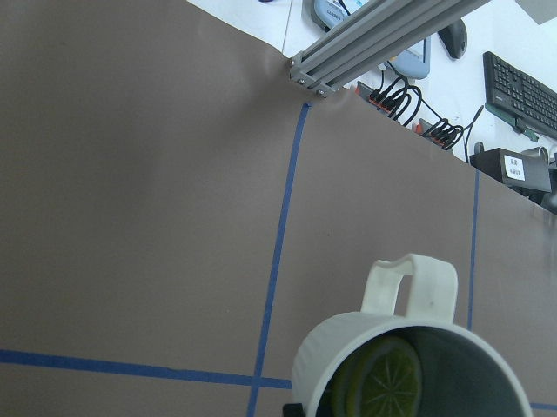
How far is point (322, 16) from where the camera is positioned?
0.687 metres

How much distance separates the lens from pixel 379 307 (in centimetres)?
24.8

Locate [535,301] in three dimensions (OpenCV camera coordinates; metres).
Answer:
(0.512, 0.182, 0.805)

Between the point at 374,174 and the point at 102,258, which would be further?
the point at 374,174

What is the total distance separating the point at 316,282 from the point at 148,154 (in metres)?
0.252

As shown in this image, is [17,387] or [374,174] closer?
[17,387]

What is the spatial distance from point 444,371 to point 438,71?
2.755ft

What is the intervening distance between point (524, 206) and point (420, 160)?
0.331m

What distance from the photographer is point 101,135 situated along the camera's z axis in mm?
389

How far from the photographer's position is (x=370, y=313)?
23.5 cm

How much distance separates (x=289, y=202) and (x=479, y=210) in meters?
0.424

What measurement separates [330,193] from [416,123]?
1.277ft

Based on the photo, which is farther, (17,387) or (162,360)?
(162,360)

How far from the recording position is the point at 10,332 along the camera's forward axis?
328mm

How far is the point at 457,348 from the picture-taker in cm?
21.3

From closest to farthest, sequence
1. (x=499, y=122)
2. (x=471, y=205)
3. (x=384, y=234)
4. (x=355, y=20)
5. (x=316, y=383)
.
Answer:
(x=316, y=383)
(x=355, y=20)
(x=384, y=234)
(x=471, y=205)
(x=499, y=122)

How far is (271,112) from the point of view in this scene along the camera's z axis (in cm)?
50.4

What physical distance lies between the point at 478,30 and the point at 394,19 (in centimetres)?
79.4

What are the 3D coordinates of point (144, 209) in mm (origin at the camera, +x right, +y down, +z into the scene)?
(-134, -1, 401)

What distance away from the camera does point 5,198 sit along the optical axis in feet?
1.112

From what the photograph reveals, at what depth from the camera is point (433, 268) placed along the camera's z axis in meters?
0.207

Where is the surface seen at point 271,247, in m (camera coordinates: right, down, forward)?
(-0.009, 0.043, 0.478)

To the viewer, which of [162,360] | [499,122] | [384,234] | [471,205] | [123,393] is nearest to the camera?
[123,393]
